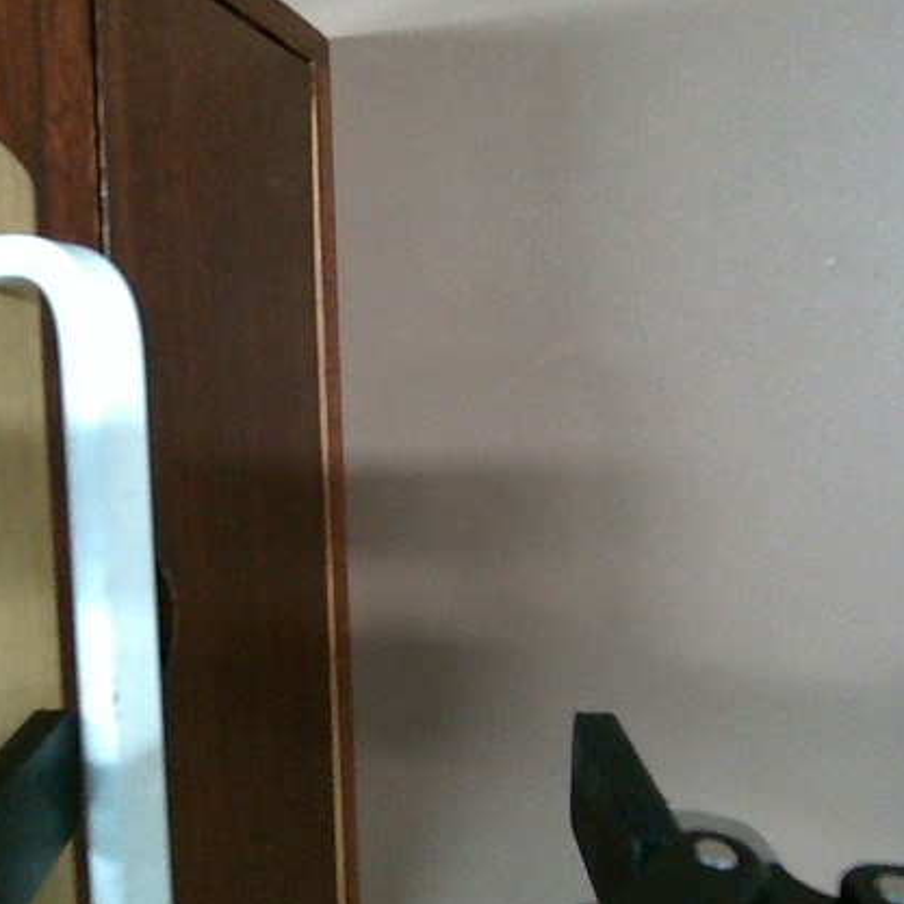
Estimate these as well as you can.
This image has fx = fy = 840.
- Work out how far the gripper fingertips are from the handle near x=83, y=289.
- The gap is 98mm.
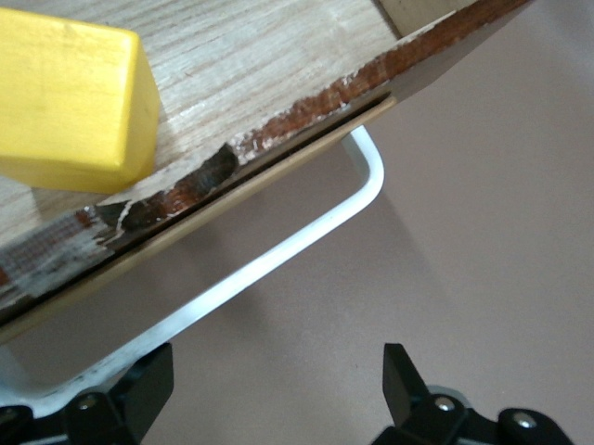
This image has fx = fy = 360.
- Work out how far the gripper fingertips are from the handle near x=46, y=400.
- The gap is 87mm.
